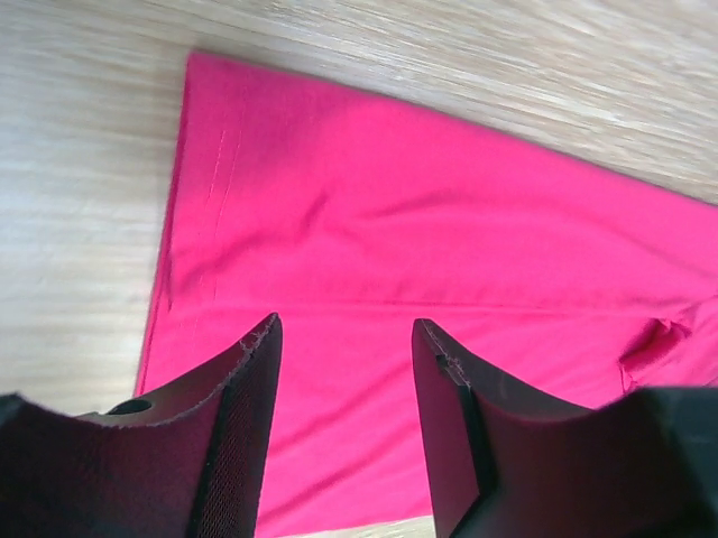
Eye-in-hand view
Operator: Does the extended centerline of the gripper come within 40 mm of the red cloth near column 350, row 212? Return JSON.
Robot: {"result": true}
